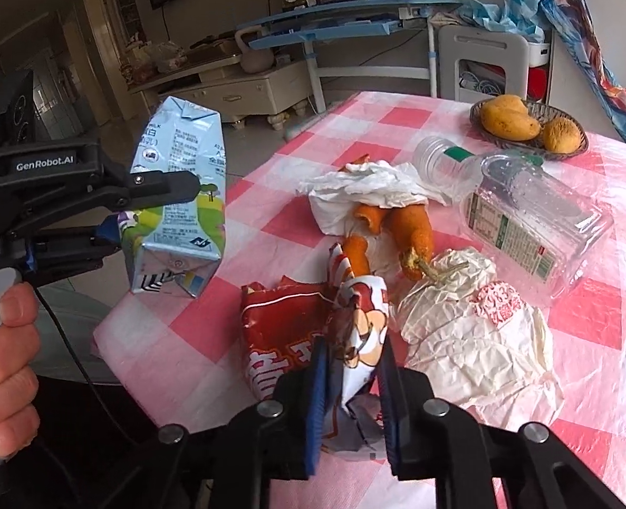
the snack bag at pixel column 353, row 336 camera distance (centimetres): 9.9
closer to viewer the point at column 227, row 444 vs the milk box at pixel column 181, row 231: point at column 227, row 444
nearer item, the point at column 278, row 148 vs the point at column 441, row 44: point at column 441, row 44
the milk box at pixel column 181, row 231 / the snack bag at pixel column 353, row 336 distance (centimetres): 9.5
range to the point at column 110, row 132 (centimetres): 295.3
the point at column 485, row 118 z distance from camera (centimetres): 29.5
